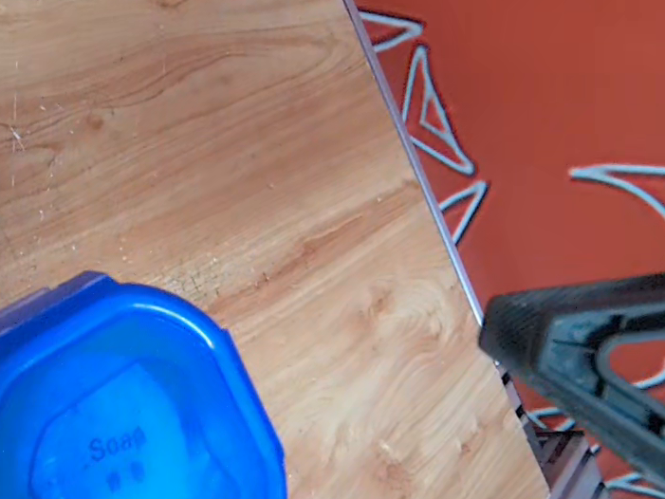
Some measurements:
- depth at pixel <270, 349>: 38 cm.
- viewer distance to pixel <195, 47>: 39 cm.
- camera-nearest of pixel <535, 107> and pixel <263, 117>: Pixel <263, 117>.
